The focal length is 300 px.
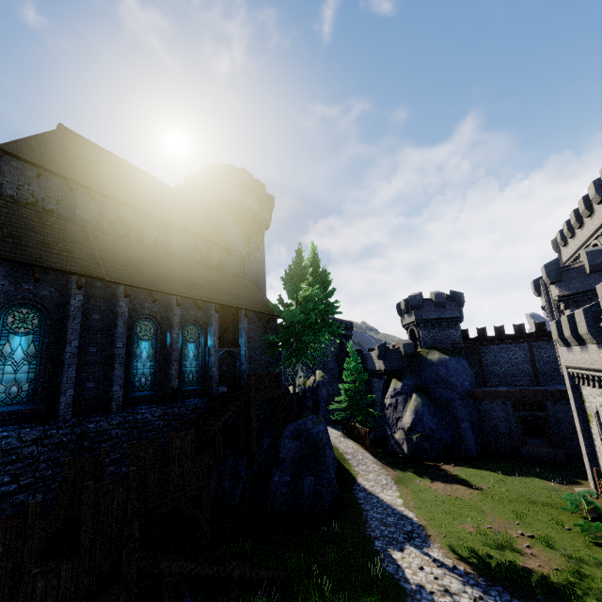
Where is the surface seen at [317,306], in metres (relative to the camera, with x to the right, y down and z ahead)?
(1.27, 0.40, 23.20)

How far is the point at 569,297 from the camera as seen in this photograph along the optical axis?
1070 inches

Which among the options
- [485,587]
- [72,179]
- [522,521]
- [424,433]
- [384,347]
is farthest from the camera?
[384,347]

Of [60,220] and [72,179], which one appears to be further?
[72,179]

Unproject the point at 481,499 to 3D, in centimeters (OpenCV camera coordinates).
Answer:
(1218, 1339, 2036)

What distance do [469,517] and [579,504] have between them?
6360 millimetres

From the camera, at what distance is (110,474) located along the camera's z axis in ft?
41.0

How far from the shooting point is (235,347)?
21.3 metres

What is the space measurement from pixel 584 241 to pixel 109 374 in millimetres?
42833

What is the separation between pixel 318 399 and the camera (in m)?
25.9

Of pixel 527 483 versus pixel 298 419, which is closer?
pixel 298 419

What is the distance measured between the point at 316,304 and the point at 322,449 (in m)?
10.1

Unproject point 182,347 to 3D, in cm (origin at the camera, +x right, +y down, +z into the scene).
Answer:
(-692, 273, 1764)

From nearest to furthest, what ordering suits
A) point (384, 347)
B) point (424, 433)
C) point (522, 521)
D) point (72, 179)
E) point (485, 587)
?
point (485, 587)
point (72, 179)
point (522, 521)
point (424, 433)
point (384, 347)

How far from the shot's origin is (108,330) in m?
14.1

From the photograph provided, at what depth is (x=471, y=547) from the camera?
602 inches

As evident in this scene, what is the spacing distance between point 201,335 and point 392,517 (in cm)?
1643

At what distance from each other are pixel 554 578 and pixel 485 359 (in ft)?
89.3

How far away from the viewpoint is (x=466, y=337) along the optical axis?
39125mm

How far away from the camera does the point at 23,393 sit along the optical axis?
36.6 feet

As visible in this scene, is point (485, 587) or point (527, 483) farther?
point (527, 483)

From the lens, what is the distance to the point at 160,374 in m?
15.9

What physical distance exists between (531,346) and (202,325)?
36.6 meters
